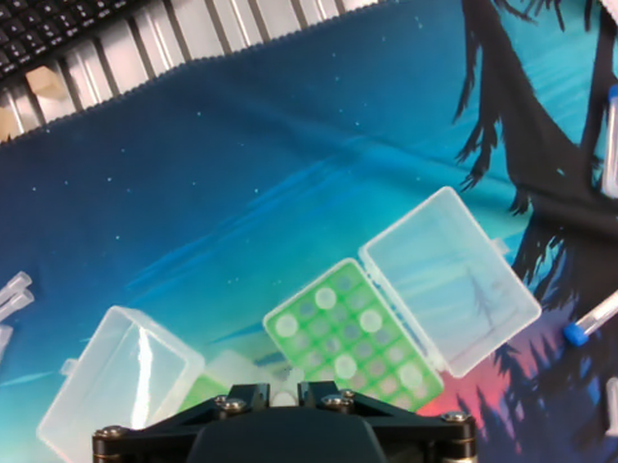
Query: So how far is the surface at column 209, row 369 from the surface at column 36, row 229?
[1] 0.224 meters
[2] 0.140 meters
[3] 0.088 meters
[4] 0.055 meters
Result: [1] 0.224 meters
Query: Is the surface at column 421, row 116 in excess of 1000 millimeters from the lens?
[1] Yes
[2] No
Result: [2] No
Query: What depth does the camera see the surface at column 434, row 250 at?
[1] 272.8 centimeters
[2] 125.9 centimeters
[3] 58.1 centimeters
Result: [3] 58.1 centimeters
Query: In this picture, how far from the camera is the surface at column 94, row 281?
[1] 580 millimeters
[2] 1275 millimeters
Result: [1] 580 millimeters
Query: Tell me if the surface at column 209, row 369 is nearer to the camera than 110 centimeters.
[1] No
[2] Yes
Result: [2] Yes
